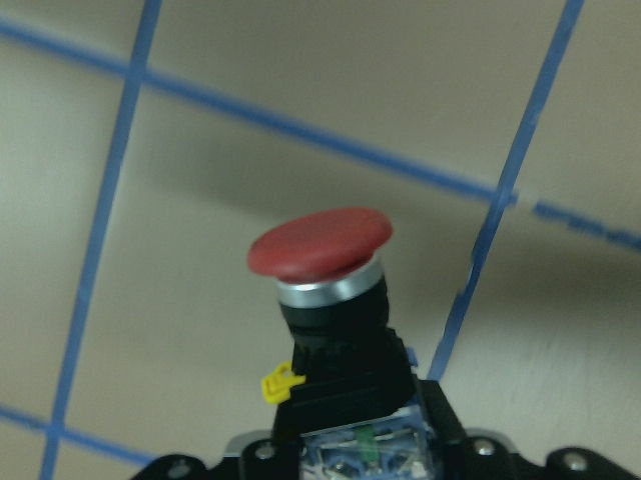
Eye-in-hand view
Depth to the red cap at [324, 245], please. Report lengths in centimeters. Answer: About 13.4 cm.
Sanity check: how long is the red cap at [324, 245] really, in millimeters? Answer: Roughly 46 mm at its longest.
